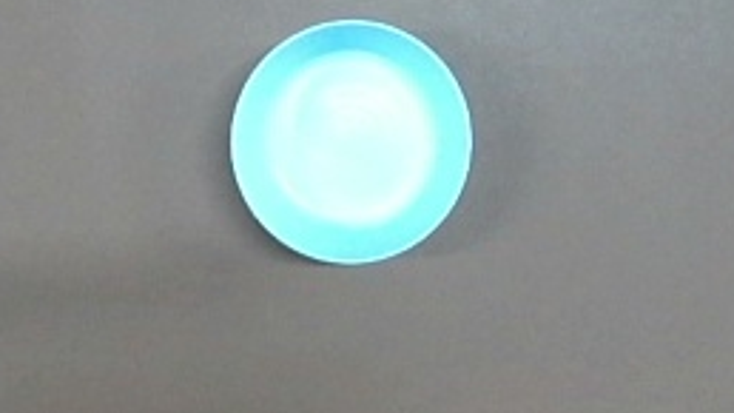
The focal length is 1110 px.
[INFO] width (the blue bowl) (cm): 13
